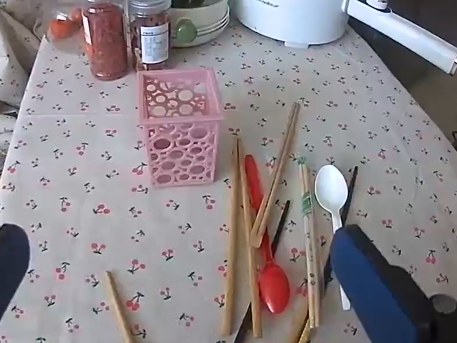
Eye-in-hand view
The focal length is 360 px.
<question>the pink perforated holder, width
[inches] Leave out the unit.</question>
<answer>2.8</answer>
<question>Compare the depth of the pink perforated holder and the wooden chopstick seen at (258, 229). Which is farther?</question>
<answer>pink perforated holder</answer>
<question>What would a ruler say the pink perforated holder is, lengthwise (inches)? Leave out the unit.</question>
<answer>4.7</answer>
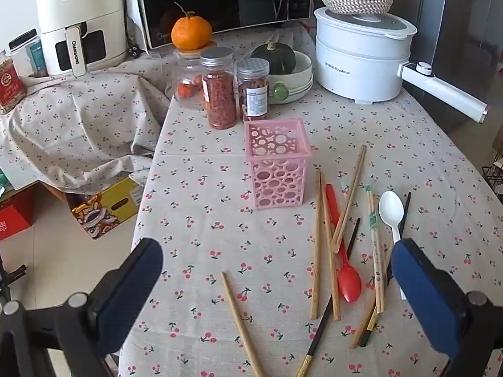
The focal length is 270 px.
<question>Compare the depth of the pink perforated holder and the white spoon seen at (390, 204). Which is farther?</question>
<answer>white spoon</answer>
